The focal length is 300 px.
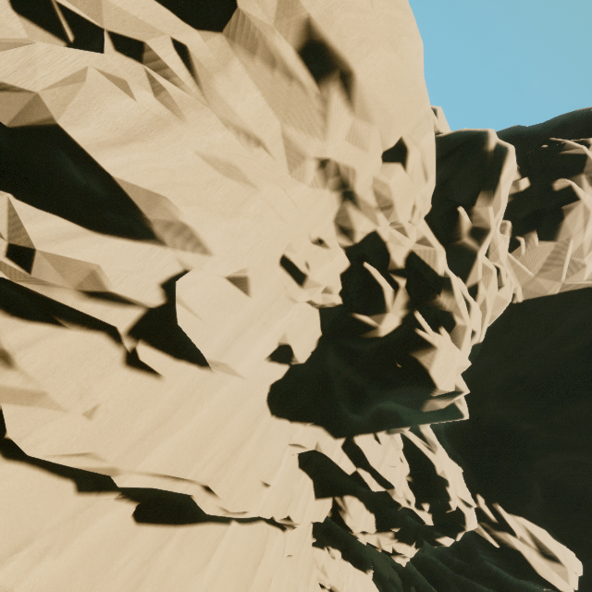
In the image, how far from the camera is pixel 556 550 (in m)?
17.6

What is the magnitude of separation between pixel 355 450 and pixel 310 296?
8436 millimetres

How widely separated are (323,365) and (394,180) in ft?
23.6

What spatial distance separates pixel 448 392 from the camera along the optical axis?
34.7ft

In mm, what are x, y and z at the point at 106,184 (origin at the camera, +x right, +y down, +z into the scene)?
(-3120, -1839, 4883)

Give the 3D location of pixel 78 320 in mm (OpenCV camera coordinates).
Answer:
(-4479, 504, 6086)

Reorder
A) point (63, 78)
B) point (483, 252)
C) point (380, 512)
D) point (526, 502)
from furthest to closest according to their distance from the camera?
1. point (526, 502)
2. point (380, 512)
3. point (483, 252)
4. point (63, 78)

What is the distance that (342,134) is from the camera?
7.59 metres

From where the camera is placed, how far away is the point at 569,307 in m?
18.0

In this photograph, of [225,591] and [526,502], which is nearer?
[225,591]

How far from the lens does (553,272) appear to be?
16.9m

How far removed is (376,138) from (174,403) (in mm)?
8834

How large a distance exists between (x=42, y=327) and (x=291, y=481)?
33.2ft

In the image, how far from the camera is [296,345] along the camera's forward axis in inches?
380

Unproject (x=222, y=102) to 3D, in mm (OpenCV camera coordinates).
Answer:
(-1445, -3808, 5816)

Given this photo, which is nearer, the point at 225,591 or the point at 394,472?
the point at 225,591

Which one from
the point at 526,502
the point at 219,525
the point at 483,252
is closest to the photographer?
the point at 219,525

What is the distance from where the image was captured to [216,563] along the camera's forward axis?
8.92 metres

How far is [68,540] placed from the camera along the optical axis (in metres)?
5.96

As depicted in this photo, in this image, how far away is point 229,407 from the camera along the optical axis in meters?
8.55

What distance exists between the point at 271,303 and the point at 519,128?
2301cm

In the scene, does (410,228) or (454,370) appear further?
(410,228)

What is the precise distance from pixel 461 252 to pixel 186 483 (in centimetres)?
1333
